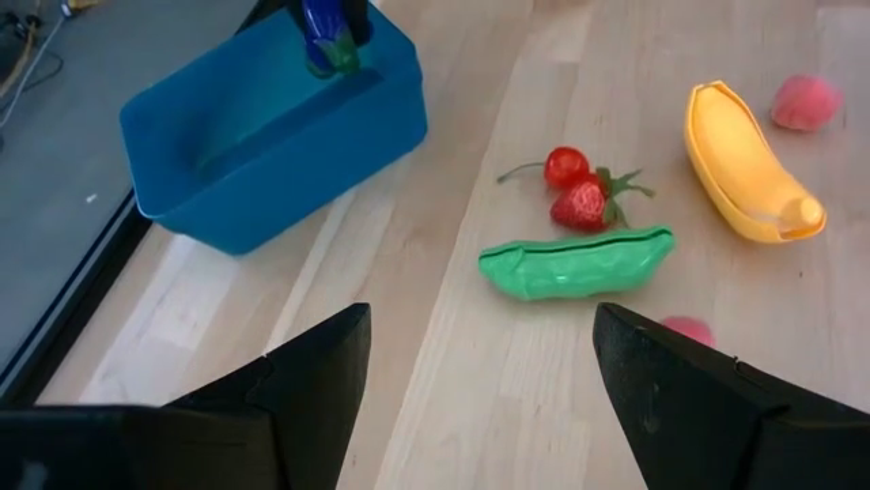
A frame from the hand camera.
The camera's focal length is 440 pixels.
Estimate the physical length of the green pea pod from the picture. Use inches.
3.3
